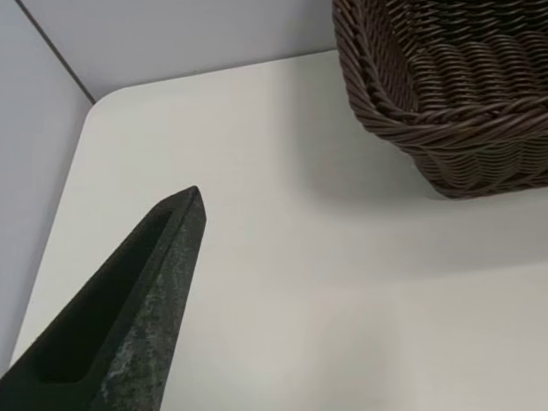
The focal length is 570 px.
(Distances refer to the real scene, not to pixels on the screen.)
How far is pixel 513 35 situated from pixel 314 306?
0.788 ft

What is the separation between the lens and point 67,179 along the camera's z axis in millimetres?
445

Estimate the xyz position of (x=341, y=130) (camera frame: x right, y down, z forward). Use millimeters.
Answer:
(48, -52, 394)

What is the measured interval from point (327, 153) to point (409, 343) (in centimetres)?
14.8

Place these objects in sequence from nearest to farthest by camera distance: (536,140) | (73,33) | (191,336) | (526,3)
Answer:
1. (536,140)
2. (191,336)
3. (526,3)
4. (73,33)

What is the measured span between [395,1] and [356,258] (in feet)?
0.581

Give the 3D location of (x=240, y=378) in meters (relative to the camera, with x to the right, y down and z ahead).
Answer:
(-0.016, 0.093, 0.308)

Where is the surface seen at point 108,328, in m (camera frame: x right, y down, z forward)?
(-0.023, 0.018, 0.086)

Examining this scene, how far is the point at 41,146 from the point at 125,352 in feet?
1.265

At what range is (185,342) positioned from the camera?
332 mm

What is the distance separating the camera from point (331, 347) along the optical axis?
0.302 meters

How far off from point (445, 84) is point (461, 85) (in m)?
0.011

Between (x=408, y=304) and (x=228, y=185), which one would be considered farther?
(x=228, y=185)

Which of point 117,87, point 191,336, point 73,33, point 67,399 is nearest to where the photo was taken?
point 67,399

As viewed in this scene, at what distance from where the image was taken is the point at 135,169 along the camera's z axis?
0.431m

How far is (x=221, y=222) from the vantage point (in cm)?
37.7

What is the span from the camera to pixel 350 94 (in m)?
0.265

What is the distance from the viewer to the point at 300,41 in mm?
445

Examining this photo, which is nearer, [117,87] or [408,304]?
[408,304]

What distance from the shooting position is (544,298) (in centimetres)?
27.9

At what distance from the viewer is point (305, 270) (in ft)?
1.100

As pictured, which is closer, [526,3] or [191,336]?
[191,336]

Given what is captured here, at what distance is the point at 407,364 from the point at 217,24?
0.948 feet
